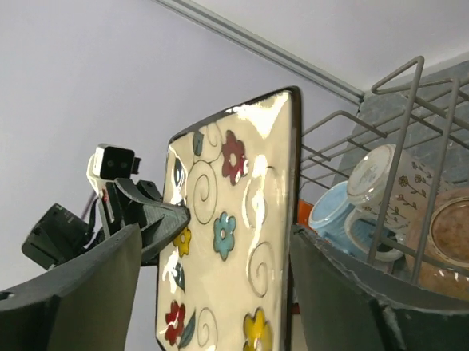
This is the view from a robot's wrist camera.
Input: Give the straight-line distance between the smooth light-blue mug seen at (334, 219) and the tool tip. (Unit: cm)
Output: 39.3 cm.
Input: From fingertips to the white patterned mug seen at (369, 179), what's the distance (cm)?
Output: 31.9 cm.
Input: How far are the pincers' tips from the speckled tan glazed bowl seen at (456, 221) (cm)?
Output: 26.8 cm.
